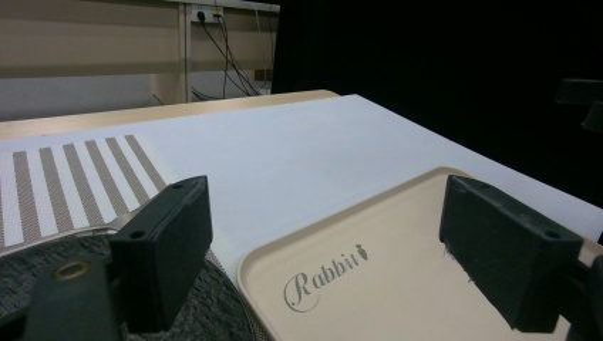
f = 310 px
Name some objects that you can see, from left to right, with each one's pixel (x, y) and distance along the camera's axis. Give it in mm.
- striped placemat: [56, 191]; 301 mm
- beige plastic tray: [379, 267]; 290 mm

